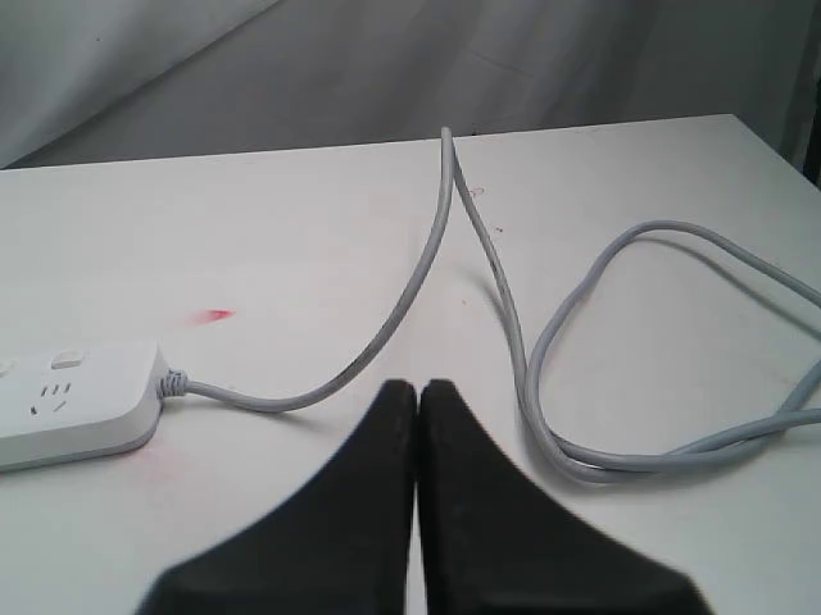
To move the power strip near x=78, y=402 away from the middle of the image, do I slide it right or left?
left
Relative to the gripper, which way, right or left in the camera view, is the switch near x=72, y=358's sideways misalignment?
left
